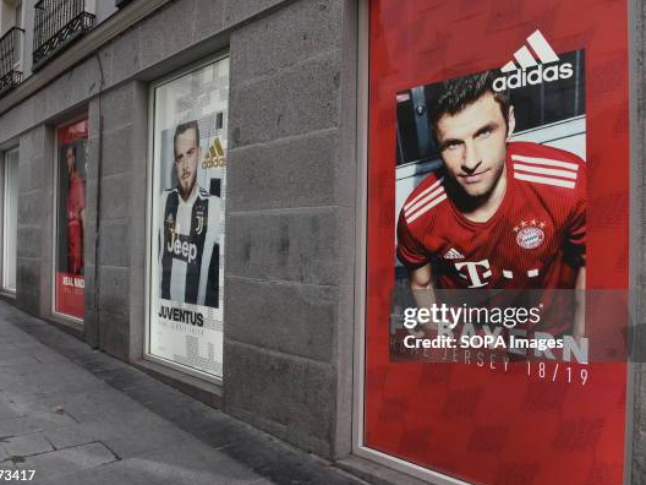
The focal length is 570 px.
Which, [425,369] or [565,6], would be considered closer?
[565,6]

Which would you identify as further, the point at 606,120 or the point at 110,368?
the point at 110,368

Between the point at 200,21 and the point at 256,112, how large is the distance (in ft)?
4.66

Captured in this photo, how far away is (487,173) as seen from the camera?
12.0ft

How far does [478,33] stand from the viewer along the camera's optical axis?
3618 millimetres

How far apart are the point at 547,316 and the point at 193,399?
3632mm

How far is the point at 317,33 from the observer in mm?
4400

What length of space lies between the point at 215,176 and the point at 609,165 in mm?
3872

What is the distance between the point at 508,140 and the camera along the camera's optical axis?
3.53 m

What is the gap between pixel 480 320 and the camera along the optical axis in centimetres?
356

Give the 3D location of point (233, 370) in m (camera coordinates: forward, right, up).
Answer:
(5.09, -0.80, -1.14)

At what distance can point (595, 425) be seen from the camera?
3026 mm

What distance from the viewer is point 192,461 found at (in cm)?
414

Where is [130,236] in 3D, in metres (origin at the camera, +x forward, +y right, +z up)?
(6.83, -2.31, 0.07)

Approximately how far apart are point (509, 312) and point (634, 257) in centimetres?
79

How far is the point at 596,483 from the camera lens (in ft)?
9.86

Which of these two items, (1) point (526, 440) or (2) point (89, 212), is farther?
(2) point (89, 212)

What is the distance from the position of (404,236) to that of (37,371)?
4701mm

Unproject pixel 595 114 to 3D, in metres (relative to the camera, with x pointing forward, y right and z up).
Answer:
(3.09, 1.47, 0.69)

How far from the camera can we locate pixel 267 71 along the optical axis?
487cm

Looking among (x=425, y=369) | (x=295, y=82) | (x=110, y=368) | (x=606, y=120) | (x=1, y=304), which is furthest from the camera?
(x=1, y=304)

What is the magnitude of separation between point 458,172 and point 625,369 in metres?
1.55

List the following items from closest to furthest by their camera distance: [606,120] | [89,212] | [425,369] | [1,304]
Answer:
[606,120]
[425,369]
[89,212]
[1,304]
